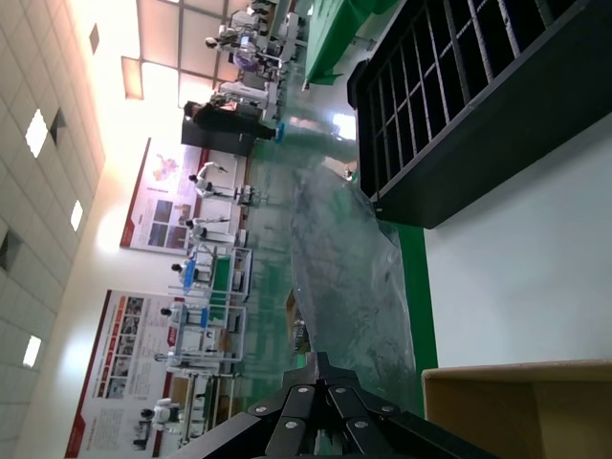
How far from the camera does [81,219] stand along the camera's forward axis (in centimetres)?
714.1

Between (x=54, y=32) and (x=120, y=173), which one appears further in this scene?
(x=120, y=173)

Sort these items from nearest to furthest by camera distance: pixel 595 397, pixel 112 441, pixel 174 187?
pixel 595 397 < pixel 112 441 < pixel 174 187

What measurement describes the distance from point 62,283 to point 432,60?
773.9 cm

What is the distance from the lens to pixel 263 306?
5.463 meters

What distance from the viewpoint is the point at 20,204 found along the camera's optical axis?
5003 mm

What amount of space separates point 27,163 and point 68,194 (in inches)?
55.96

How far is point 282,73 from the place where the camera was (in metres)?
6.700

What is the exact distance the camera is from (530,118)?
1.392 ft

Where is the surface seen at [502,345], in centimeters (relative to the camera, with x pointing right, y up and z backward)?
(27.0, -16.0, -50.4)

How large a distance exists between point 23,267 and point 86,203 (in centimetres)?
219.2

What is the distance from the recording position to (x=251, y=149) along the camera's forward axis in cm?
859.1

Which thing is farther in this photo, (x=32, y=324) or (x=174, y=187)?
(x=174, y=187)

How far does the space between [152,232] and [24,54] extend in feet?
12.714

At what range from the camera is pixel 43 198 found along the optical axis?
558.4cm

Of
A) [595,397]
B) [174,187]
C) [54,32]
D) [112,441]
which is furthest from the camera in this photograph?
[174,187]

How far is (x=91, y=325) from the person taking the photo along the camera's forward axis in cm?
687.2

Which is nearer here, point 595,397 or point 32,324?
point 595,397

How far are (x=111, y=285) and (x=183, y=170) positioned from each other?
2810 mm

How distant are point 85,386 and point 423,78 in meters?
7.835

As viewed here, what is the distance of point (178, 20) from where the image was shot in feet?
22.505

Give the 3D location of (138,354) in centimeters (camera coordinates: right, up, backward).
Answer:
(-308.3, -236.2, -695.4)

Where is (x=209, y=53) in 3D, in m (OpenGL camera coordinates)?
(-1.893, 3.534, -7.550)
